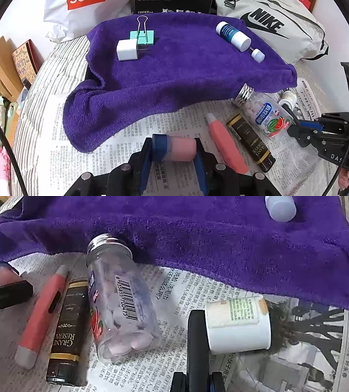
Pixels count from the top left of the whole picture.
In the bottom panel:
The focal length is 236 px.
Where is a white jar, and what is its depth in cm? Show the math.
Position in the image: (239, 326)
Edge pixels: (206, 328), (269, 321)
Apparent size = √((269 - 206)² + (328 - 321)²) = 63 px
Actual size ≈ 3.3 cm
Depth = focal length · actual size / apparent size = 236 · 3.3 / 63 = 12.4 cm
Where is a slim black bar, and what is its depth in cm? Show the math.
Position in the image: (195, 350)
Edge pixels: (186, 388), (210, 388)
Apparent size = 210 - 186 = 24 px
Actual size ≈ 1.1 cm
Depth = focal length · actual size / apparent size = 236 · 1.1 / 24 = 10.8 cm
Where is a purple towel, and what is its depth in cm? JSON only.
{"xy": [192, 213], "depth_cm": 18.4}
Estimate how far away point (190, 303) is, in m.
0.15
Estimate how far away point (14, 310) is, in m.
0.17
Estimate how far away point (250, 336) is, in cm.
11.9
